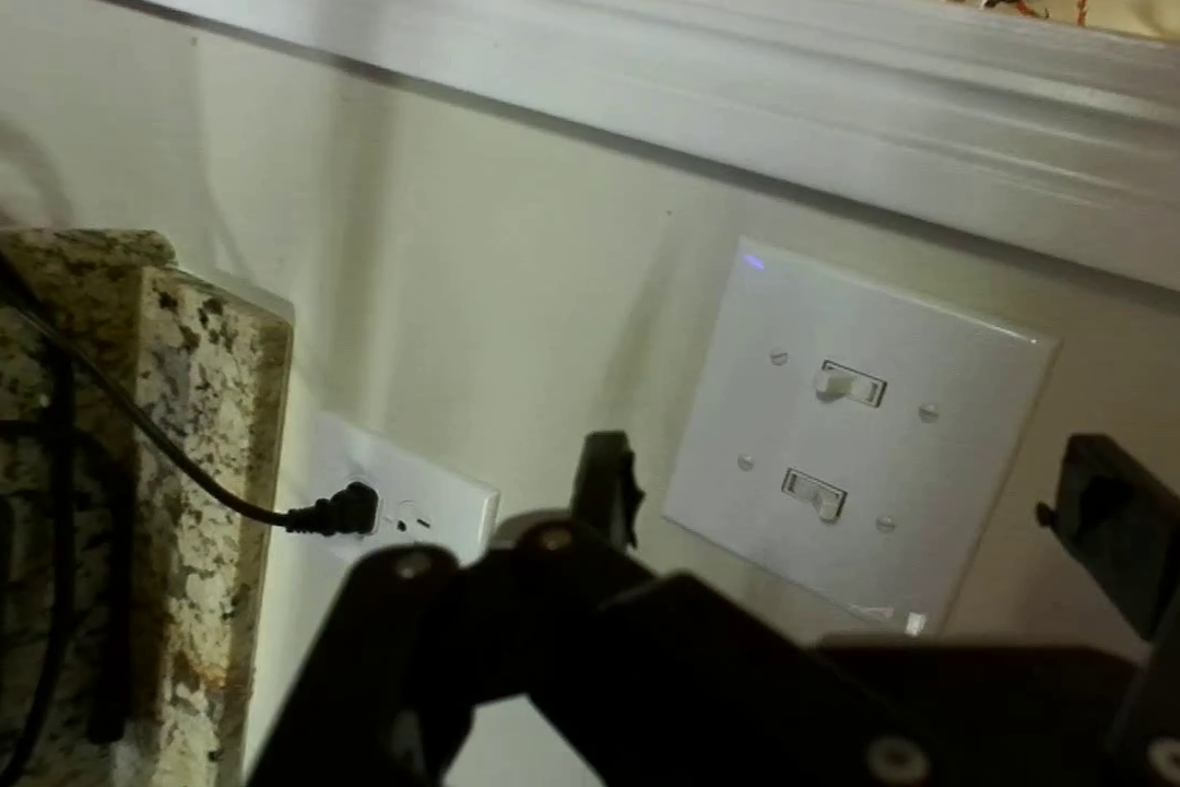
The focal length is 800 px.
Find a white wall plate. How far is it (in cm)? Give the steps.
Pixel: (857, 437)
Edges: (697, 390), (996, 492)
Size in pixels = √((996 − 697)² + (492 − 390)²) = 316 px
Real size ≈ 12.1 cm
Depth = focal length × real size ÷ size in pixels = 800 × 12.1 ÷ 316 = 30.6 cm
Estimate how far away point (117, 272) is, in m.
0.448
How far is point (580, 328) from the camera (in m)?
0.354
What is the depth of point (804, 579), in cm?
32.2
